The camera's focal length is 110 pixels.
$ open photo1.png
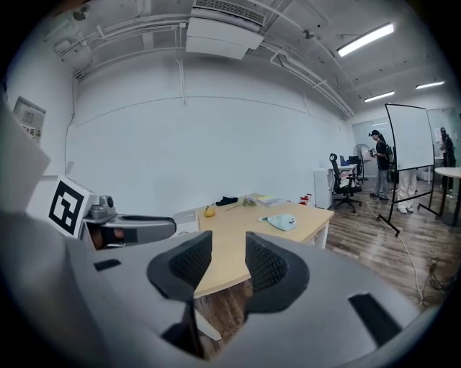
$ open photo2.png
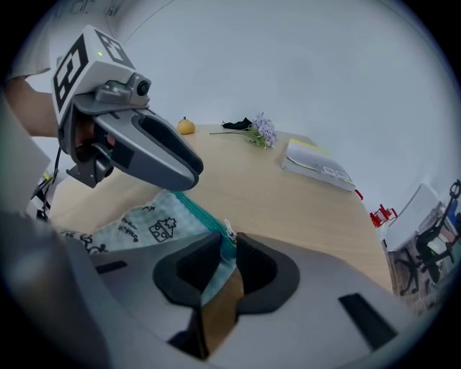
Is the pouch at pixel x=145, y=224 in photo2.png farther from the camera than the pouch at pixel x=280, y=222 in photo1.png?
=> No.
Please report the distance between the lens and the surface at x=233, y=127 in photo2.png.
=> 0.64m.
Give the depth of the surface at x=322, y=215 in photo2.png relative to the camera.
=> 0.13m.
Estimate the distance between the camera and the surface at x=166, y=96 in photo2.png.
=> 0.77m.
